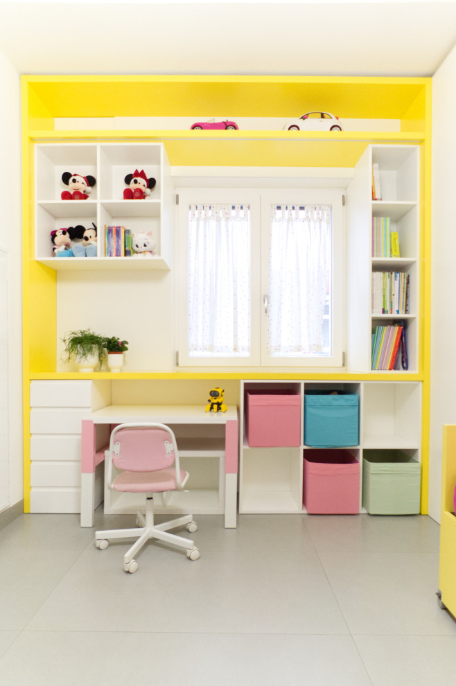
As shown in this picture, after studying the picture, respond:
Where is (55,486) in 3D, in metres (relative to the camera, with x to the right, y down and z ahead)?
(-1.11, 0.92, 2.86)

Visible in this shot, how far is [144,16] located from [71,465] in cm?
264

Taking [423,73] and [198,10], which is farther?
[423,73]

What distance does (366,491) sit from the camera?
287 cm

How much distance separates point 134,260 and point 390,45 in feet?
6.50

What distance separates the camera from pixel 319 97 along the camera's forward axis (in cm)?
298

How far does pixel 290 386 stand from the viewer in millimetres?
3209

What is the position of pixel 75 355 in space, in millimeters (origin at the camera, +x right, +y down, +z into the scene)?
(-1041, 83, 3043)

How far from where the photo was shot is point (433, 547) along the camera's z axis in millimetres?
2396

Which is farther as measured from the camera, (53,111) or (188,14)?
(53,111)

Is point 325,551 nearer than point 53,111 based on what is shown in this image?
Yes

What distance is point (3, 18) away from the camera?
2.40 m

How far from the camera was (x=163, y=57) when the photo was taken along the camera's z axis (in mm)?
2713

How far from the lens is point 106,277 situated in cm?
332

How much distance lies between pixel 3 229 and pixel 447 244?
2660 mm

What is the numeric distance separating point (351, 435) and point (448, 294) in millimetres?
1048

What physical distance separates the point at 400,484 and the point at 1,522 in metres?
2.44

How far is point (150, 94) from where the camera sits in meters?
2.95

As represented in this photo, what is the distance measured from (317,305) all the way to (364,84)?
147cm

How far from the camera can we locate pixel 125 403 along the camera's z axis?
336cm

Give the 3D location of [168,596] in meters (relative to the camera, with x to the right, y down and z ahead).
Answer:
(-0.25, 1.09, 1.91)
